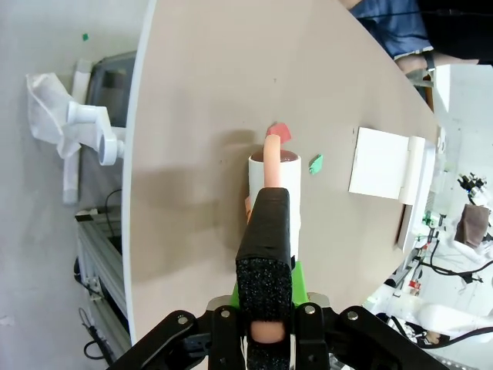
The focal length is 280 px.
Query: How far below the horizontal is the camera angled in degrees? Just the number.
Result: 44
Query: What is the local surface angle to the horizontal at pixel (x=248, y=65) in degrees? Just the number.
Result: 0
